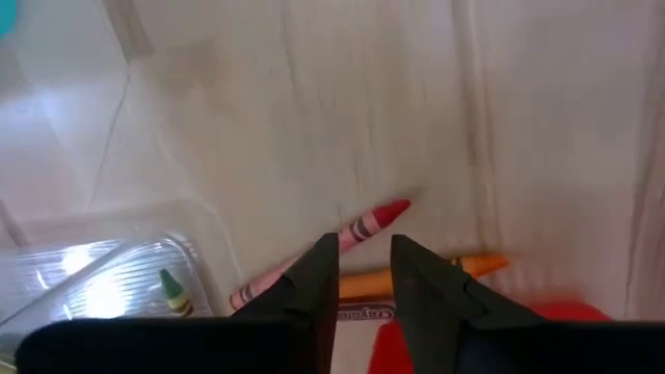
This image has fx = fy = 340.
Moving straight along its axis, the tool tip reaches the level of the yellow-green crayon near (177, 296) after 3.2 centimeters.
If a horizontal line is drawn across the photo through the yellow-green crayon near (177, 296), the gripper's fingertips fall above it.
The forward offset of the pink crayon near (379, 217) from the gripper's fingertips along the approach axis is 2.3 centimeters.
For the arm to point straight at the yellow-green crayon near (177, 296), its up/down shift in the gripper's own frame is 4.4 centimeters down.
